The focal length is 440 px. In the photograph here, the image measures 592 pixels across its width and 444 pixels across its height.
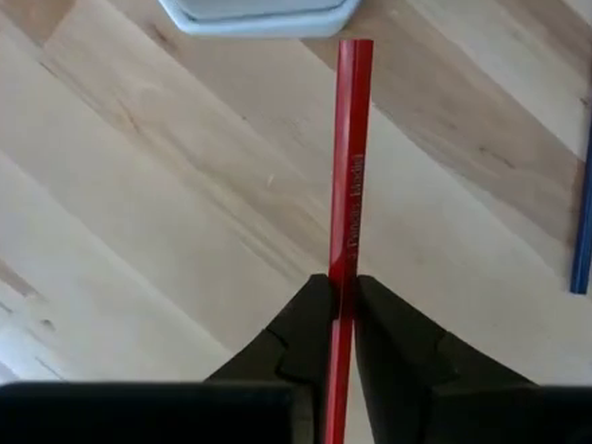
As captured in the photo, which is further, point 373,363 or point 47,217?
point 47,217

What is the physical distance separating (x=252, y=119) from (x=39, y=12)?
0.374 feet

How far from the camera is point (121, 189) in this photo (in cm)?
21.5

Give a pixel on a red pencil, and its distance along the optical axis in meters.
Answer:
[346,205], 0.099 meters

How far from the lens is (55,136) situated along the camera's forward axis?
0.215m

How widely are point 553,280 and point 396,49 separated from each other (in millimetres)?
130

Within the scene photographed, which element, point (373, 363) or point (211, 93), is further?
point (211, 93)

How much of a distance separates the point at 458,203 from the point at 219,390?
18.4 centimetres

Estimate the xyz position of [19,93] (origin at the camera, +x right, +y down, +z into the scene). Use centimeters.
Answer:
(-13.4, -6.3, 21.5)

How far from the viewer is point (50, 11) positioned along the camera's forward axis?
0.209 meters

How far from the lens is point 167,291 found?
0.218 meters

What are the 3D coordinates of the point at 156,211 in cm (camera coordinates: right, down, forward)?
(-6.7, -0.5, 21.4)

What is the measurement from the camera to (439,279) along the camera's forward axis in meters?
0.204

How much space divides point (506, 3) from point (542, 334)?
153 mm

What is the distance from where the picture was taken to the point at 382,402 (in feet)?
0.260

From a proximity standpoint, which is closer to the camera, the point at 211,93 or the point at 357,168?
the point at 357,168

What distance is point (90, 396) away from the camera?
3.5 centimetres

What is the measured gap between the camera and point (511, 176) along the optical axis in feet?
0.642
